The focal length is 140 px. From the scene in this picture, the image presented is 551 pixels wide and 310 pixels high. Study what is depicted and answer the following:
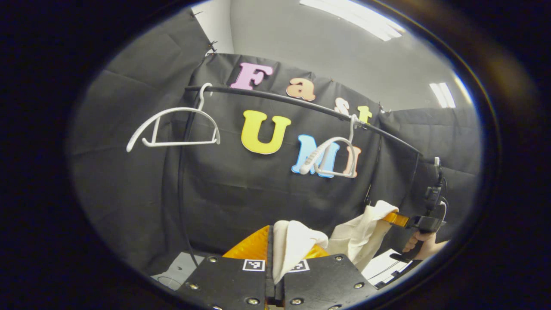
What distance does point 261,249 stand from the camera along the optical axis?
85 mm

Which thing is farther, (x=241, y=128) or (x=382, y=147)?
(x=382, y=147)

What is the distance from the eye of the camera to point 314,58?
1282mm

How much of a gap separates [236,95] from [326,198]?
1.146 meters

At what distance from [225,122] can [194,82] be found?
0.503 metres

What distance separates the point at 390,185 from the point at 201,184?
166.3 cm

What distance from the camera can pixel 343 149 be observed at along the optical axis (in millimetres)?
1048

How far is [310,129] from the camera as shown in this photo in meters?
1.026

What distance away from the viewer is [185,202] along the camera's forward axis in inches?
31.51

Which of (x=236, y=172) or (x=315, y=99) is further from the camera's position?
(x=315, y=99)

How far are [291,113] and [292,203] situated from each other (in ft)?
2.558

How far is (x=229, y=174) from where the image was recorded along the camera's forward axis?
34.91 inches

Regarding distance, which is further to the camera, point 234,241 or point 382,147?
point 382,147

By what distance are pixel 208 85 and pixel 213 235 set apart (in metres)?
1.132

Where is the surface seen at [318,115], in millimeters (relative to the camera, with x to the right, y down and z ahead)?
(360, -389, 1044)

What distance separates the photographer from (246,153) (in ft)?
3.014

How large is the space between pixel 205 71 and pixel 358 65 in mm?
2098

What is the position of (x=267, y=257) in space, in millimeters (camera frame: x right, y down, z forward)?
(-5, 82, 74)

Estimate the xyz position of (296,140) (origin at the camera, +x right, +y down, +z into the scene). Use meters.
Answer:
(0.165, -0.140, 1.000)

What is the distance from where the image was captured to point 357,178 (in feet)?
3.537

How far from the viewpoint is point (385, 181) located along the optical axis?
3.305ft
